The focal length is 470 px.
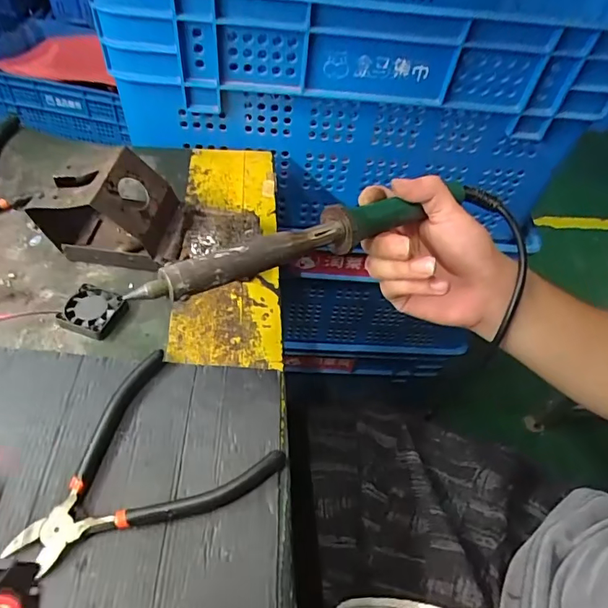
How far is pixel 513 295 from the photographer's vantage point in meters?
0.351

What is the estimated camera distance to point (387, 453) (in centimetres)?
45.5

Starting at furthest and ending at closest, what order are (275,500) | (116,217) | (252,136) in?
1. (252,136)
2. (116,217)
3. (275,500)

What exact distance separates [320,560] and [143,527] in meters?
0.211

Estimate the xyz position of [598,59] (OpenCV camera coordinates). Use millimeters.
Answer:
(293, -244, 471)

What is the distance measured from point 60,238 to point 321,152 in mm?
314

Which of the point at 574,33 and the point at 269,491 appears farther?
the point at 574,33

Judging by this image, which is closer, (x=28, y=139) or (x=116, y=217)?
(x=116, y=217)

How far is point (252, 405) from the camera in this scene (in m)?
0.342

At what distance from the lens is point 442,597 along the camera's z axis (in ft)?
1.161

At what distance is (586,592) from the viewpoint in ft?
1.055

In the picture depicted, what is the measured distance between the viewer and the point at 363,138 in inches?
21.96

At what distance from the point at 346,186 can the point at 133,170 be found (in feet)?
1.003

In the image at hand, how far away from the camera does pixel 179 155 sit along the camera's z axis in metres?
0.519

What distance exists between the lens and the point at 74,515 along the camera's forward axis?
0.279m

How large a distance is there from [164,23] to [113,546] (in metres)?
0.440

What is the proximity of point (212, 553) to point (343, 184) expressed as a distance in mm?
461

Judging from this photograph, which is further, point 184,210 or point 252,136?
point 252,136

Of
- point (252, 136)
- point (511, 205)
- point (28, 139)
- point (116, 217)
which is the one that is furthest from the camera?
point (511, 205)

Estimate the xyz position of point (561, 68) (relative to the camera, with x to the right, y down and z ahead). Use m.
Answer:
(0.262, -0.240, 0.482)

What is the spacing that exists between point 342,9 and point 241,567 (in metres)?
0.465

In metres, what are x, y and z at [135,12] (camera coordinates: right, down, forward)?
(-0.158, -0.273, 0.443)

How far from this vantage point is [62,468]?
0.300 m
